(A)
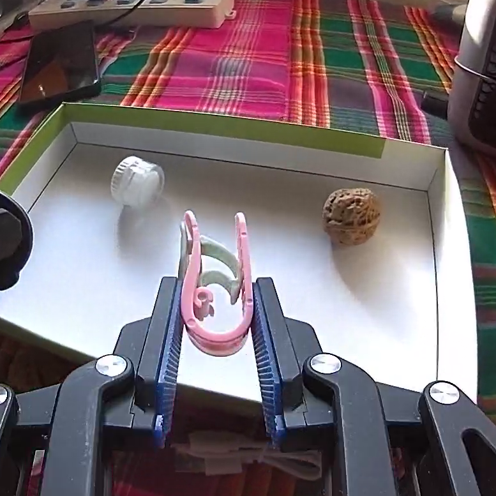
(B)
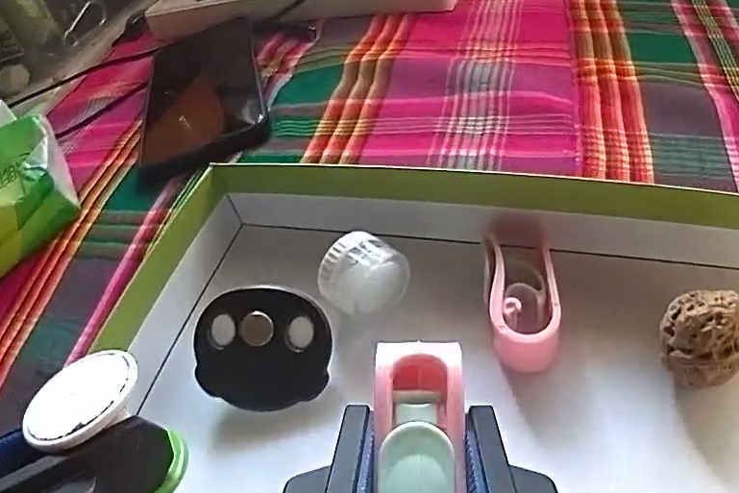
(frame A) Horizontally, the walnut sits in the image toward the right.
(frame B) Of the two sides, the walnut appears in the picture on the right.
